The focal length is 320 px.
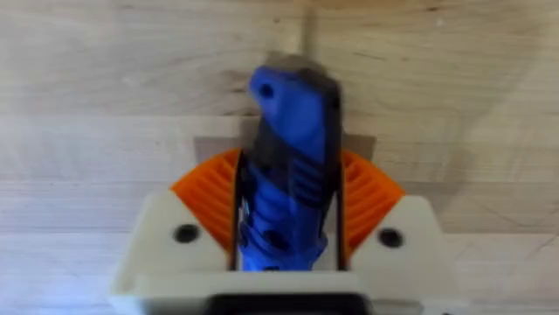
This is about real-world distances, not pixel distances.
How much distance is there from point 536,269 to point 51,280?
386mm

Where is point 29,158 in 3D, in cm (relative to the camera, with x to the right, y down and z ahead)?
(-16.5, 0.4, 20.7)

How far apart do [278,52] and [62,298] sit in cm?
28.0

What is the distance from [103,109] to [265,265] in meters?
0.137

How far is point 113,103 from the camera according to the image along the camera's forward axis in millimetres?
187

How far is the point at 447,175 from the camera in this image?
8.08 inches

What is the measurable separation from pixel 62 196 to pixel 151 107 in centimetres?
10.1

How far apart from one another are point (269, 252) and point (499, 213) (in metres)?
0.159

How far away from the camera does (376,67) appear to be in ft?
0.568

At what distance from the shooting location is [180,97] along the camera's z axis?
0.606ft

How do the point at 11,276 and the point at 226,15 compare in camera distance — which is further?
the point at 11,276

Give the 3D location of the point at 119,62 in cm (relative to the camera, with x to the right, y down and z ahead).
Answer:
(-9.0, -5.0, 17.6)

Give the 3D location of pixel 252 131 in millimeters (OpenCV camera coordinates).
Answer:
(-18, -13, 194)

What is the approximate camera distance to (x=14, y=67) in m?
0.179

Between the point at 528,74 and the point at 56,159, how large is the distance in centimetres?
28.6

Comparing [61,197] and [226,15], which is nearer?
[226,15]

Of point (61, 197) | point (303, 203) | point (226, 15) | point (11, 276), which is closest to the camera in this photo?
point (226, 15)

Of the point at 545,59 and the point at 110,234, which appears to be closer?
the point at 545,59

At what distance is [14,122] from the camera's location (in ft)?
0.640

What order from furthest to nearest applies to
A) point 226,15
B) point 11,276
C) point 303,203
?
point 11,276
point 303,203
point 226,15

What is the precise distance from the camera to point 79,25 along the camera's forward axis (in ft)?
0.547

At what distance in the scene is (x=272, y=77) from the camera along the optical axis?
176 mm

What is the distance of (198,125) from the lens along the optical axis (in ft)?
0.632
